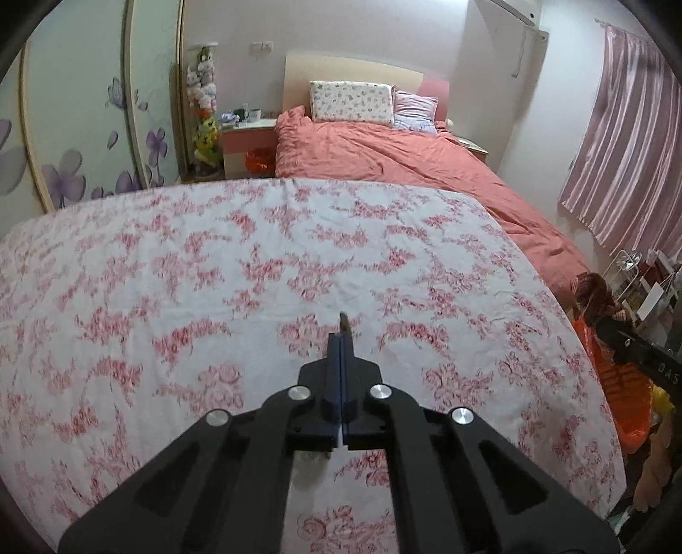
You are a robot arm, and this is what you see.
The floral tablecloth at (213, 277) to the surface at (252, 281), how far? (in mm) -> 40
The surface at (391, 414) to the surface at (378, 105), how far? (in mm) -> 2161
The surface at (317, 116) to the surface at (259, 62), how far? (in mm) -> 729
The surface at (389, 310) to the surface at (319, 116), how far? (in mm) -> 1848
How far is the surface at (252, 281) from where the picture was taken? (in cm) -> 23.2
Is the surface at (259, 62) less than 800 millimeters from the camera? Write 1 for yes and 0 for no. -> 0
